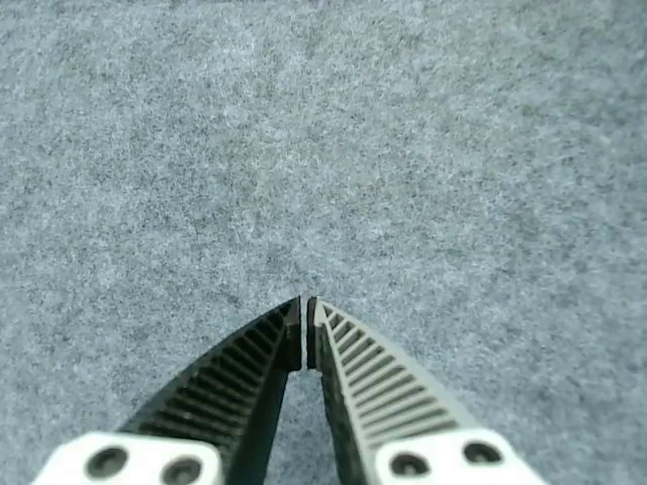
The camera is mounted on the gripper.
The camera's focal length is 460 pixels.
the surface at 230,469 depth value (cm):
7.5
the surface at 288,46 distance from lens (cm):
16.1
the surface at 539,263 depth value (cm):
13.0
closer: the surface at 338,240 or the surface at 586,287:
surface at 586,287
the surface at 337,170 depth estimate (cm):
15.0
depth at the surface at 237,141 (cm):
16.1
